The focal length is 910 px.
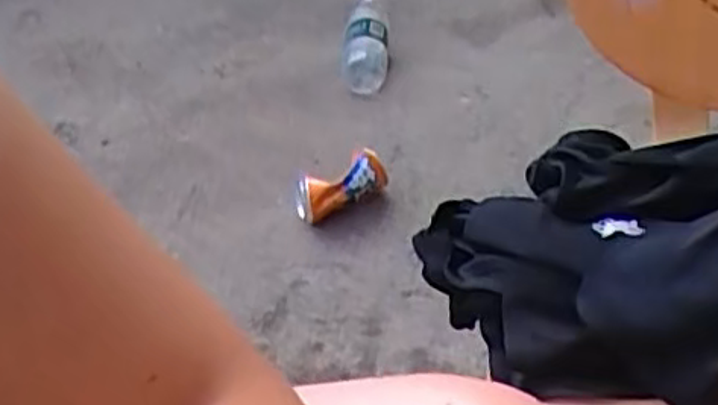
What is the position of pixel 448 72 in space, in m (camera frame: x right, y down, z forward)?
(0.118, -0.172, 1.193)

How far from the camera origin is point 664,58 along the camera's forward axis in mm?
649

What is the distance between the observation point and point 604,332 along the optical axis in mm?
480

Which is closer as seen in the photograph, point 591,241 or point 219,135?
point 591,241

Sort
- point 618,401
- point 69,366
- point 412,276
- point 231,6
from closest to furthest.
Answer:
point 69,366
point 618,401
point 412,276
point 231,6

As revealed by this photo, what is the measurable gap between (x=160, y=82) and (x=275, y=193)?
0.30m

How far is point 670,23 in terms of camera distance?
61.2 centimetres

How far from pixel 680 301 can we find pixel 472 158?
66.1cm

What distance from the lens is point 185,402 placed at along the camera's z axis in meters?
0.27

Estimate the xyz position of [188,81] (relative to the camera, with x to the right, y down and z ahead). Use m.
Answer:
(-0.233, -0.167, 1.254)

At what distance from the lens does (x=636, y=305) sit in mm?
470

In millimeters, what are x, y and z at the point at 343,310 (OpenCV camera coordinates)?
(-16, 112, 950)

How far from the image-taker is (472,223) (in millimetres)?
574

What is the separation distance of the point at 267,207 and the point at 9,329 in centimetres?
82.4

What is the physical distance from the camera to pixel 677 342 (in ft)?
1.50

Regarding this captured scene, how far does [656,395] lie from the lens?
1.552ft

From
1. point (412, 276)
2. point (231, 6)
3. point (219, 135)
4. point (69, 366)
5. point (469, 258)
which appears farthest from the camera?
point (231, 6)

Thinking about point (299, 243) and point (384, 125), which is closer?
point (299, 243)

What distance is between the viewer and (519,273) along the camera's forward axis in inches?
20.62

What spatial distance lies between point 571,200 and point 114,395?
348 mm

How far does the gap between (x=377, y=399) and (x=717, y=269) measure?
0.20 meters

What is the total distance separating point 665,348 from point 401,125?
0.71 m

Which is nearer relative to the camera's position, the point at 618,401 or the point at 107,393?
the point at 107,393
